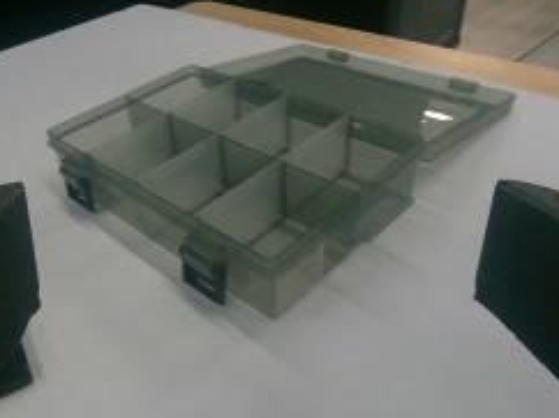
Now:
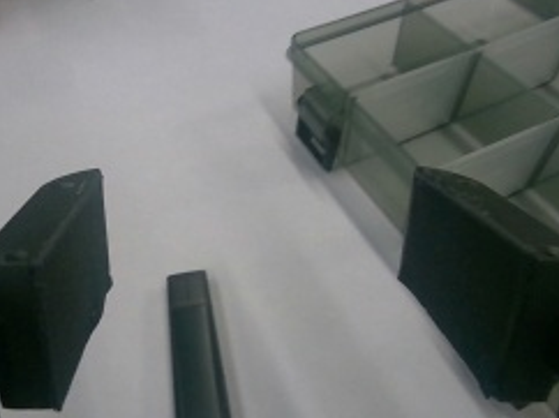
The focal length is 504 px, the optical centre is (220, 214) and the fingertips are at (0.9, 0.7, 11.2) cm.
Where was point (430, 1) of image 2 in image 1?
[145, 94]
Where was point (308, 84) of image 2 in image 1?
[63, 156]
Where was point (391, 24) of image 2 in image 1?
[121, 113]
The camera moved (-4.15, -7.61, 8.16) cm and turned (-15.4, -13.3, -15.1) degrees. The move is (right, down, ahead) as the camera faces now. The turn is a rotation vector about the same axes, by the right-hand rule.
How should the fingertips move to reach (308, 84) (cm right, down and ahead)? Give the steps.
Same point in image 1: (63, 156)
Lens distortion: small
Without the rotation = (63, 156) rotated by (15.4, 13.3, 15.1) degrees = (216, -9)
Disparity in y = -9 − 84 = -93 px
Pixels from centre = -9 − 214 = -223 px
Depth = (focal length × move down − pixels from centre × move ahead) ÷ disparity = (504 × (-7.61) − (-223) × 8.16) ÷ (-93) = (-3835.44 − (-1819.68)) ÷ (-93) = -2015.76 ÷ (-93) = 21.7 cm
Right of the camera = (x − centre x) × depth ÷ focal length = (308 − 220) × 21.7 ÷ 504 = 3.8 cm
Down from the camera = (y − centre y) × depth ÷ focal length = (84 − 214) × 21.7 ÷ 504 = -5.6 cm
Offset = (right, down, depth) − fingertips = (3.8, -5.6, 21.7) − (0.9, 0.7, 11.2) = (2.9, -6.3, 10.5) cm
Between the fingers? no
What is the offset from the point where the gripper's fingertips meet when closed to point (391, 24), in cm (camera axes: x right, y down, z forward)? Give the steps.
Same point in image 1: (121, 113)
Lens distortion: small
Without the rotation = (121, 113) rotated by (15.4, 13.3, 15.1) degrees = (286, -46)
Disparity in x = 286 − 391 = -105 px
Pixels from centre = 286 − 220 = 66 px
Depth = (focal length × move right − pixels from centre × move ahead) ÷ disparity = (504 × (-4.15) − 66 × 8.16) ÷ (-105) = (-2091.6 − 538.56) ÷ (-105) = -2630.16 ÷ (-105) = 25.0 cm
Right of the camera = (x − centre x) × depth ÷ focal length = (391 − 220) × 25.0 ÷ 504 = 8.5 cm
Down from the camera = (y − centre y) × depth ÷ focal length = (24 − 214) × 25.0 ÷ 504 = -9.4 cm
Offset = (right, down, depth) − fingertips = (8.5, -9.4, 25.0) − (0.9, 0.7, 11.2) = (7.6, -10.1, 13.8) cm
Between the fingers? no
